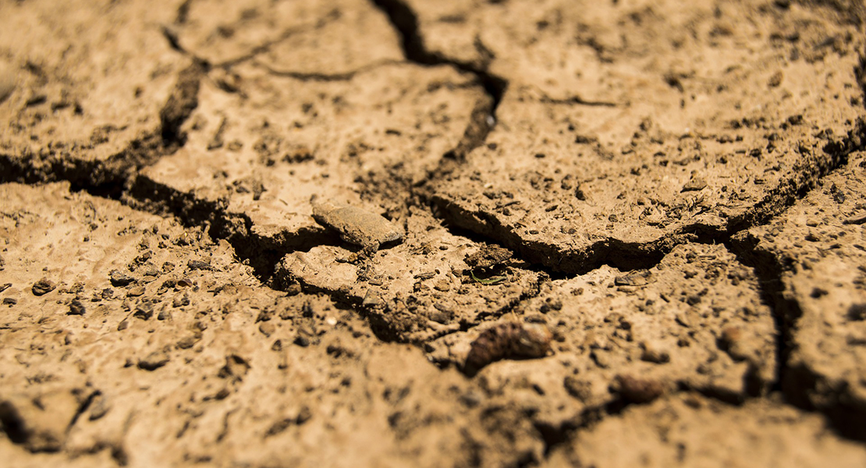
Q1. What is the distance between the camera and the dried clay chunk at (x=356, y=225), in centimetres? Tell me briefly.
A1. From the viewpoint of this photo, the dried clay chunk at (x=356, y=225) is 20.9 centimetres away.

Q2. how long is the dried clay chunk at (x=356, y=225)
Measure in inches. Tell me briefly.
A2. The longest visible dimension of the dried clay chunk at (x=356, y=225) is 1.3 inches.

